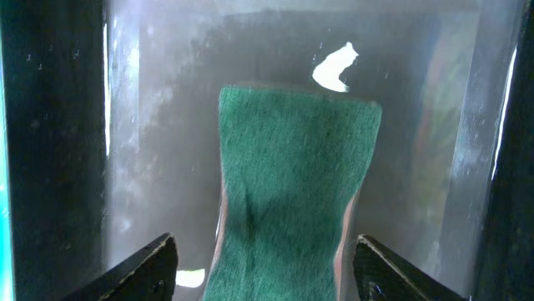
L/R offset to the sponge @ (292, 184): Right by 0.01m
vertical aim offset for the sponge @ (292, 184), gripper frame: Up by 0.02m
